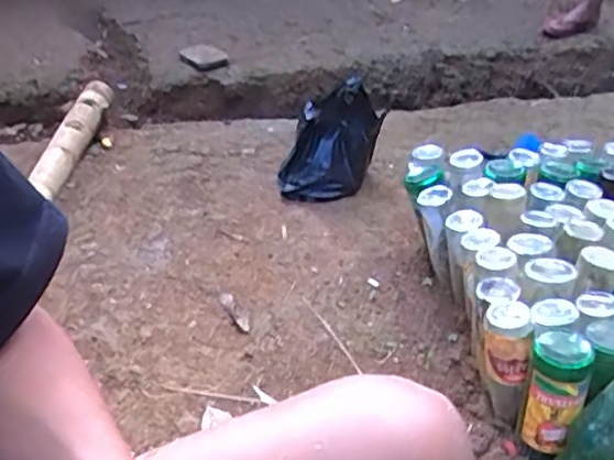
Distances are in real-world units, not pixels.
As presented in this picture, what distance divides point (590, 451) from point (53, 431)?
0.664m

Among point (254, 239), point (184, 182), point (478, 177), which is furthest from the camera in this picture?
point (184, 182)

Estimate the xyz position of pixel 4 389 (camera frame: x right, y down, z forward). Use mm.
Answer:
(-154, 81, 334)

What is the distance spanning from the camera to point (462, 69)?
254.7 cm

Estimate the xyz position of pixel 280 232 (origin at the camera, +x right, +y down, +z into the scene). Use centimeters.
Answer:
(-5.8, 0.6, 140.3)

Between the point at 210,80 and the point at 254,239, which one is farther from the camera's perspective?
the point at 210,80

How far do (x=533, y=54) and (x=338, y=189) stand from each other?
1.321m

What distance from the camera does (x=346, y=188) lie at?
157.8 centimetres

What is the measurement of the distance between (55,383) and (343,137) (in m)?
1.264

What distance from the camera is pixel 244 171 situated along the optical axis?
1626 millimetres

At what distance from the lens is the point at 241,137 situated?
1869 mm

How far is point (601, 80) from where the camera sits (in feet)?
7.706

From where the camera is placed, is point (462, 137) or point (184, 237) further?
point (462, 137)

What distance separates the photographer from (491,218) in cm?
109.9

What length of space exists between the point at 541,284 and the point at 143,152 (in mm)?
1194

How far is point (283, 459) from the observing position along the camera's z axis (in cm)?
37.0

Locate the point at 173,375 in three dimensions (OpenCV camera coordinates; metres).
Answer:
(-0.216, 0.236, 1.060)

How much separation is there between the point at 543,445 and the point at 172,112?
1851mm

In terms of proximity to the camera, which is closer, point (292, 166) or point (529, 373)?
point (529, 373)

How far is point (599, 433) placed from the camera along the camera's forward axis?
29.93 inches

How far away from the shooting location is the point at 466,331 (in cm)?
106.3

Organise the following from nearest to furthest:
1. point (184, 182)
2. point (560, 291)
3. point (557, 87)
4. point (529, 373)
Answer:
point (529, 373), point (560, 291), point (184, 182), point (557, 87)

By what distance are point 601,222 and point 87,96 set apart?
147.8 cm
